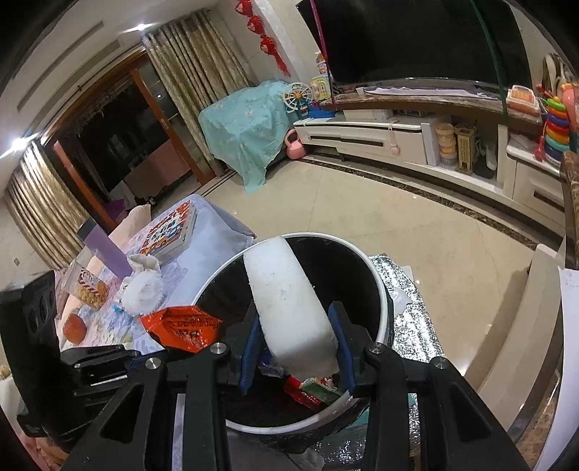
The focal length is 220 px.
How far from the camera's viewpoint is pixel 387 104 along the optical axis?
843 mm

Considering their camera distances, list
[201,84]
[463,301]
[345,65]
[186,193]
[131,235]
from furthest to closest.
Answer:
[186,193] → [201,84] → [131,235] → [345,65] → [463,301]

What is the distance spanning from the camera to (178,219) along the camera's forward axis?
1.560 ft

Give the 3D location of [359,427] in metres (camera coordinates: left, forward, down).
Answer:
(-0.106, 0.264, 0.291)

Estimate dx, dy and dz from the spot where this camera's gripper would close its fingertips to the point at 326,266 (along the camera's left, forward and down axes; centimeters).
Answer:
(-3.3, 10.4, -1.8)

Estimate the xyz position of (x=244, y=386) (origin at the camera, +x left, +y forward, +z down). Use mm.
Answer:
(17, 65, 47)

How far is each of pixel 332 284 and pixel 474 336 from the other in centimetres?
54.2

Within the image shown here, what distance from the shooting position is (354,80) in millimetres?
1006

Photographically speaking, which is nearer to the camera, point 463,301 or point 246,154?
point 463,301

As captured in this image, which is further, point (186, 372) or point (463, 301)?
point (463, 301)

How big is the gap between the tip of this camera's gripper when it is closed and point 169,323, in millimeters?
98

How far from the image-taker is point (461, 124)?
666 millimetres

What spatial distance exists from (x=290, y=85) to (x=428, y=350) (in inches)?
75.05

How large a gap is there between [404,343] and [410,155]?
0.915 m

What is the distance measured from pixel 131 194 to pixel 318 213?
3543 millimetres

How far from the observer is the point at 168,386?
6.0 cm

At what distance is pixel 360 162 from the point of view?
1335 mm

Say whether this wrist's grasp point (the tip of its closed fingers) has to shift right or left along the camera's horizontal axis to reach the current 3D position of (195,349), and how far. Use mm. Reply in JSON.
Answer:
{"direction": "left", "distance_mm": 73}

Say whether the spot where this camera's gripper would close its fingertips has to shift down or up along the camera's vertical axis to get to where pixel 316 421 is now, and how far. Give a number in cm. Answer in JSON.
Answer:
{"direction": "down", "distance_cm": 6.8}

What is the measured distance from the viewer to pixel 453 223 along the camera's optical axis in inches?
28.72

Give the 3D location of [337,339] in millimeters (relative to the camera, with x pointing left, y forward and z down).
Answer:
(-19, 88, 39)

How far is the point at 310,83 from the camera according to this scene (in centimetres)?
142.5

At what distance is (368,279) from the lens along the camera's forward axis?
180mm

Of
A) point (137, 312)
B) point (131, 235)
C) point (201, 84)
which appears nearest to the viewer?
point (137, 312)

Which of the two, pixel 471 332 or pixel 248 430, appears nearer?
pixel 248 430

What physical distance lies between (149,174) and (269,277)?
157.89 inches

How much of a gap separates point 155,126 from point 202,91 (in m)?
1.343
